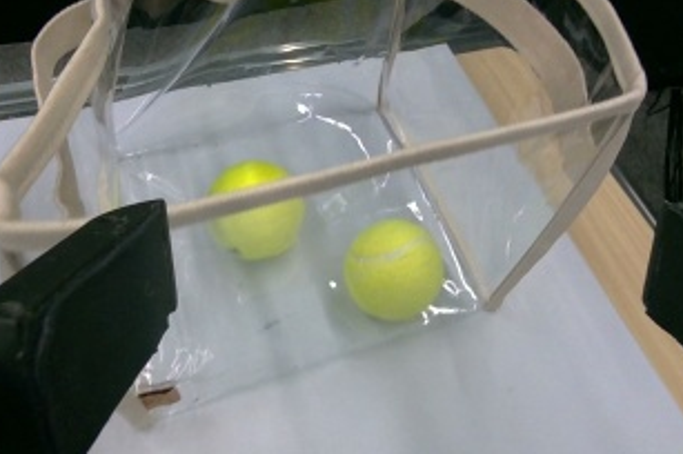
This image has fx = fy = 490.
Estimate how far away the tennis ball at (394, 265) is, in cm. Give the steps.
Real span: about 6.3 cm
Opposite edges: (394, 219), (394, 319)
Span in the image = 319 - 219 = 100 px
Distance from the camera = focal length * real span / span in the image = 490 * 6.3 / 100 = 30.9 cm
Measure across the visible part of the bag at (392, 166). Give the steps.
Real span: about 23.2 cm
Opposite edges: (1, 166), (610, 166)
Span in the image = 610 - 1 = 609 px
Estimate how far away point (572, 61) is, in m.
0.264
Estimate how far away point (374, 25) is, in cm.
37.5
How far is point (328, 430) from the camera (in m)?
0.299
